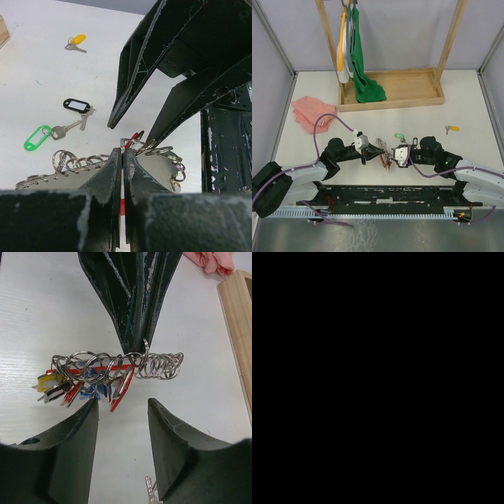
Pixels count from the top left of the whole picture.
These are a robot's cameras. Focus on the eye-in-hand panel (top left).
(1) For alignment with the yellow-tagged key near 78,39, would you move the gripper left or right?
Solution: left
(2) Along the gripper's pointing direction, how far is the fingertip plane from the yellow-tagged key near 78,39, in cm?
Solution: 39.0 centimeters
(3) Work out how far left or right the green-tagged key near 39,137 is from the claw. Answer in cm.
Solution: left: 12.8 centimeters
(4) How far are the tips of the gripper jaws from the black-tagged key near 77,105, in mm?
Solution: 224 millimeters
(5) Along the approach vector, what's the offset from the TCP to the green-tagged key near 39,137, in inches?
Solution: 4.0 inches
